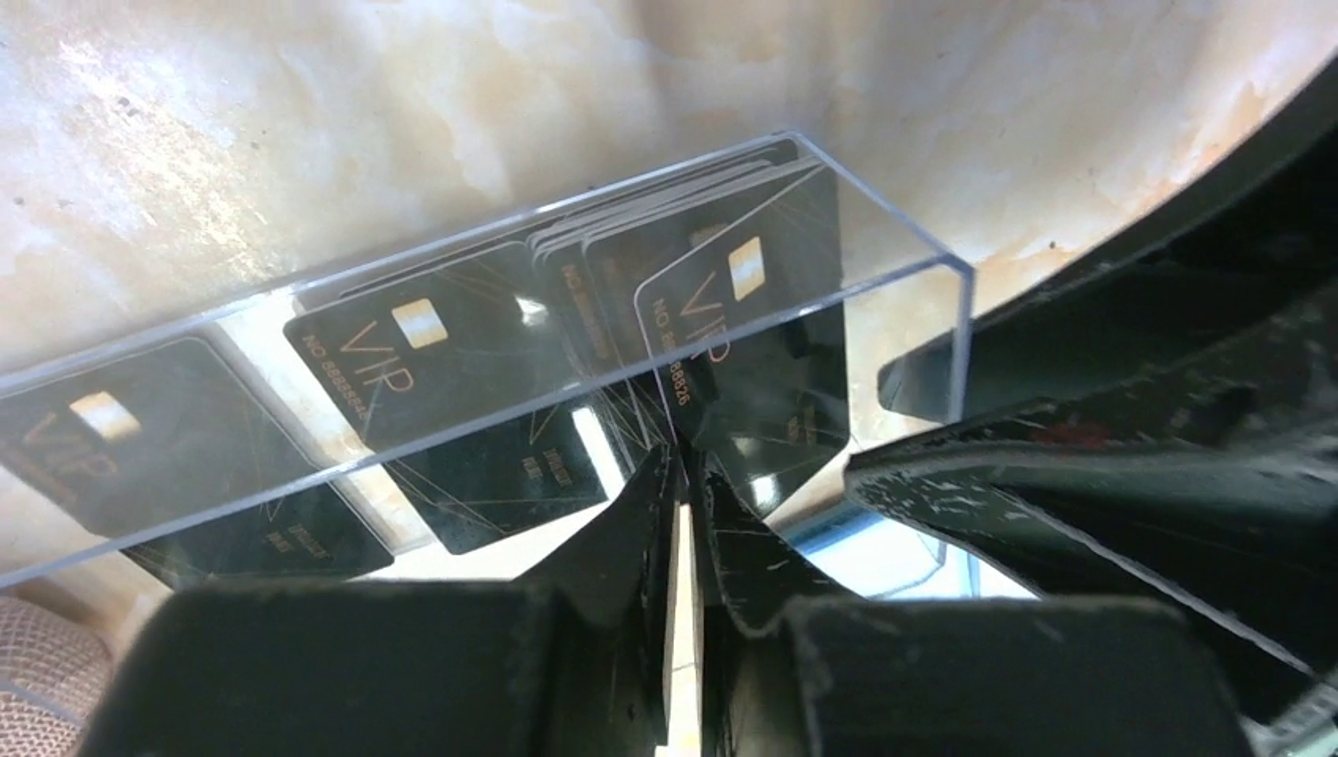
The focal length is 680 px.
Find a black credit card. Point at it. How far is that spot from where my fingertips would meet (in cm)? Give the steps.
Where the fingertips would meet: pixel (680, 467), depth ≈ 14.9 cm
Black credit card: pixel (294, 536), depth ≈ 17.8 cm
Forward = object depth - fingertip depth = 17.8 - 14.9 = 2.9 cm
Right of the fingertips ≈ -10.1 cm
Down from the fingertips ≈ 2.2 cm
Distance = sqrt(forward^2 + right^2 + down^2) = sqrt(2.9^2 + (-10.1)^2 + 2.2^2) = 10.7 cm
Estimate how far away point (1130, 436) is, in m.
0.090
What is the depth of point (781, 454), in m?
0.201
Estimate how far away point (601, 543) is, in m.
0.092
